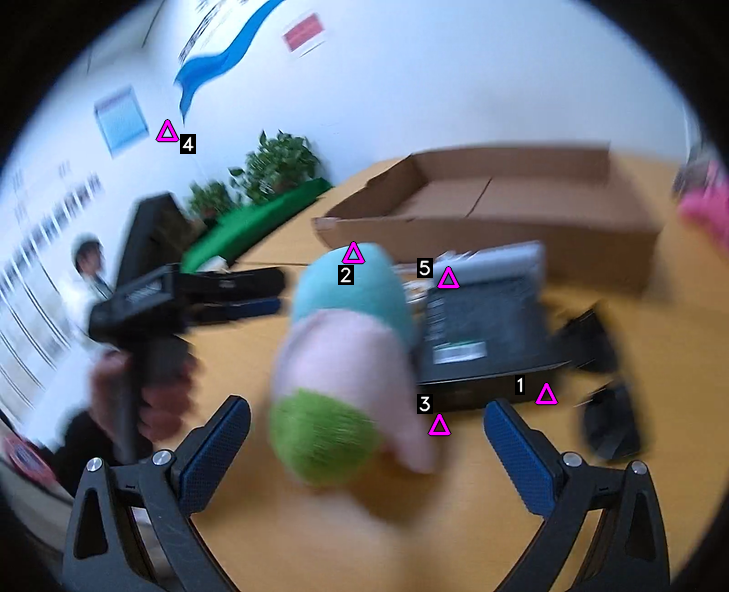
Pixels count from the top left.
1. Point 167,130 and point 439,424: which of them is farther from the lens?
point 167,130
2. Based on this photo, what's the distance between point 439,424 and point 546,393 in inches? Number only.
3.1
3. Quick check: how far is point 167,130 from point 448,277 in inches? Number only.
95.1
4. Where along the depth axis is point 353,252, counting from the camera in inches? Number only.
7.2
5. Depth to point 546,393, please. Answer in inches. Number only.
6.2
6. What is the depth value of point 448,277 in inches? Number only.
9.0
